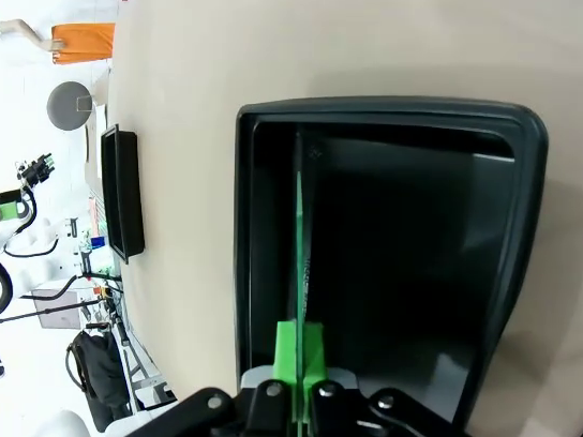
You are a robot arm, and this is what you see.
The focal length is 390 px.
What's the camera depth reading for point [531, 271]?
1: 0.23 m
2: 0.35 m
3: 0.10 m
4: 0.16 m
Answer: 3
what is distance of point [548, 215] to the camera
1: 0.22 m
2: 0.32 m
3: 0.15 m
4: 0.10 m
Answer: 4
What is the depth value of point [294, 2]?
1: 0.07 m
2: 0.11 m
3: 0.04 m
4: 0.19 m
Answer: 4
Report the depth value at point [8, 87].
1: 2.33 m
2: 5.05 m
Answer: 1
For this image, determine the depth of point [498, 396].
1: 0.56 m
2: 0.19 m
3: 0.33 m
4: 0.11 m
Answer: 4
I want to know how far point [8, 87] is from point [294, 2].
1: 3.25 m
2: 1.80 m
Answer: 1
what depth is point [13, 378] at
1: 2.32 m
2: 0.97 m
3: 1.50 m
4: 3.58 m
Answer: 1
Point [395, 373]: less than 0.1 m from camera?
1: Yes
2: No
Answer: 2
